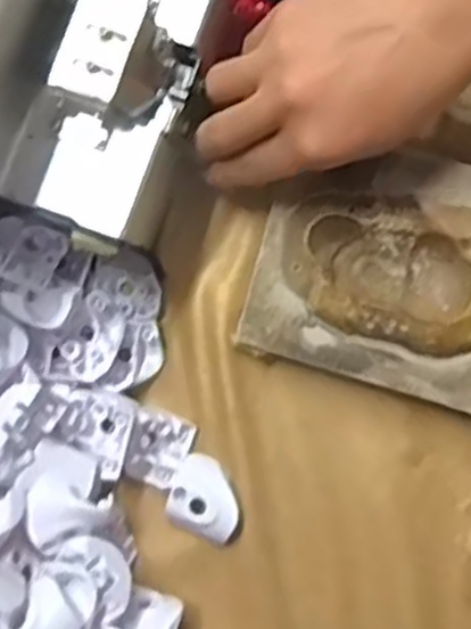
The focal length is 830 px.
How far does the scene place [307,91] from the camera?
0.30 metres

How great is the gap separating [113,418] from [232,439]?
5.9 centimetres

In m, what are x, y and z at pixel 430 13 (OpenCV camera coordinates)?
(0.075, -0.114, 0.300)

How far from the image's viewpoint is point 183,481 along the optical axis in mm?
388

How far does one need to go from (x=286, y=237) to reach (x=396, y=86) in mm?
94

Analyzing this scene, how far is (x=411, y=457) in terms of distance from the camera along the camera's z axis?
397 mm

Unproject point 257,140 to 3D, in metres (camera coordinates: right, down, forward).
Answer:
(0.009, -0.071, 0.331)

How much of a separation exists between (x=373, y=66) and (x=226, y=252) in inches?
5.02

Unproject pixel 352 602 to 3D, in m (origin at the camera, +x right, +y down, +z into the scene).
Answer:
(0.050, 0.121, 0.396)

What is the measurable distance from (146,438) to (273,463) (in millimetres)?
60

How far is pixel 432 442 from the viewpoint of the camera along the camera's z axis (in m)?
0.40

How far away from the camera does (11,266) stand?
0.37 meters

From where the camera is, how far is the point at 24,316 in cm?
35.5

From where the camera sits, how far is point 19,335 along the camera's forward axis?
1.205 ft

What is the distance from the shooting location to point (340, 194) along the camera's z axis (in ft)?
1.22

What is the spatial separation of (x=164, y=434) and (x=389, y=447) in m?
0.10

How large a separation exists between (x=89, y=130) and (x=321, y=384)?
160mm

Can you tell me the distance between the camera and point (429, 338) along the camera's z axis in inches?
14.22
